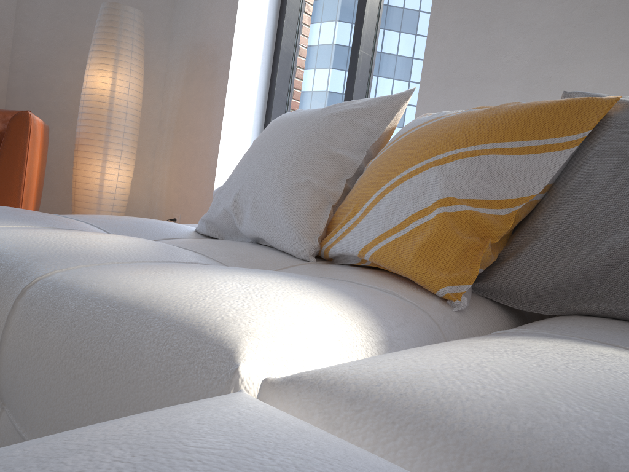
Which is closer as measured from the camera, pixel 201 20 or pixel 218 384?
pixel 218 384

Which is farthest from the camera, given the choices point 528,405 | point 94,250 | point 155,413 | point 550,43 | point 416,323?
point 550,43

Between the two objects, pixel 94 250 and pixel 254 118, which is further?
pixel 254 118

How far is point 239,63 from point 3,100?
1607 mm

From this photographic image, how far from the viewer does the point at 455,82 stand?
2.31m

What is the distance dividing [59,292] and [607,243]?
2.56 feet

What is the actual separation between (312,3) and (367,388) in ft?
11.3

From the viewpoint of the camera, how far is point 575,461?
31 centimetres

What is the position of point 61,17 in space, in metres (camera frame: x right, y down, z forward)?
(-1.66, -1.43, 3.56)

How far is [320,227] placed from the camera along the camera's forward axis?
46.8 inches

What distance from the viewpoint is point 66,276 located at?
700 mm

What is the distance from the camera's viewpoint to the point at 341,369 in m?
0.43

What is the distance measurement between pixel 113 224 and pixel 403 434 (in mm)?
1212

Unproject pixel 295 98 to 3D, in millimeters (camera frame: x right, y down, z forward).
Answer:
(-125, -887, 3519)

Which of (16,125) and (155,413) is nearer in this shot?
(155,413)

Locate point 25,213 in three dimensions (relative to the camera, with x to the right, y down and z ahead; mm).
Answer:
(-661, -51, 1246)

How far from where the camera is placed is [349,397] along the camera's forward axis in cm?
39

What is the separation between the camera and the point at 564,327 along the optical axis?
718 millimetres

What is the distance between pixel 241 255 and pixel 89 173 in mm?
2350

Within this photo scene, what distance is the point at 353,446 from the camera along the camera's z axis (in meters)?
0.28

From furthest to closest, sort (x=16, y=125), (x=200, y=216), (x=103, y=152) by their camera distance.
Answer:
(x=200, y=216), (x=103, y=152), (x=16, y=125)

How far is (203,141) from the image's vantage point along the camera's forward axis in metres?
3.36

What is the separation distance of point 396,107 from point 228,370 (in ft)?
3.23
